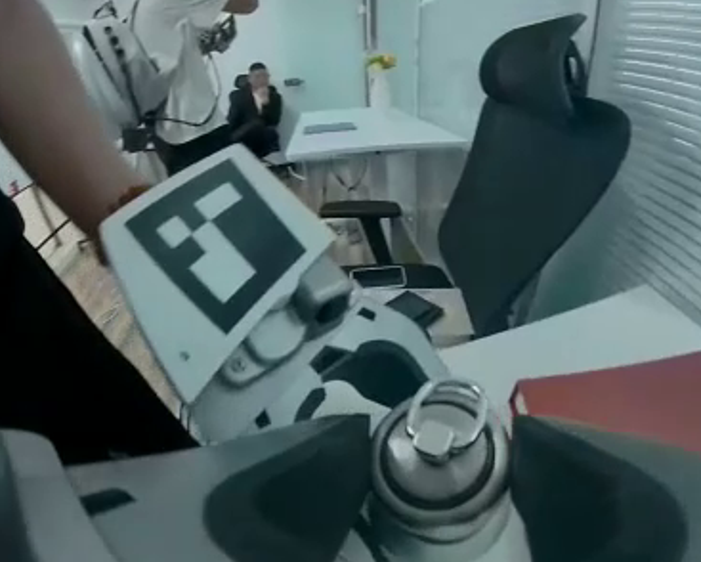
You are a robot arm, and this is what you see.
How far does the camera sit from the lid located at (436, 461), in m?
0.085 m
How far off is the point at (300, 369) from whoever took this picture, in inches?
5.4 in
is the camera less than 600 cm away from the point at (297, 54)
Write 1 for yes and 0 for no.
1
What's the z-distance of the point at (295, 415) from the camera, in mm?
129 mm
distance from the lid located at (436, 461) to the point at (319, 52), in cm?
349.1 cm
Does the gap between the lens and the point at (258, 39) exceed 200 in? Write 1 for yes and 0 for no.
0
